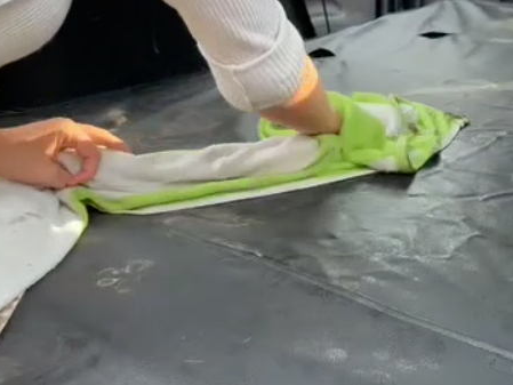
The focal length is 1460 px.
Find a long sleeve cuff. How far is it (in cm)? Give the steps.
Pixel: (265, 72)
Edges: (224, 97), (304, 49)
Size in the image = √((304 − 224)² + (97 − 49)²) = 93 px
Actual size ≈ 10.5 cm
Distance = focal length × actual size ÷ size in the image = 1460 × 10.5 ÷ 93 = 164.8 cm
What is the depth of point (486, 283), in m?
1.562
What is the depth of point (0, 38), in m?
1.445
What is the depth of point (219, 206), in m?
1.814
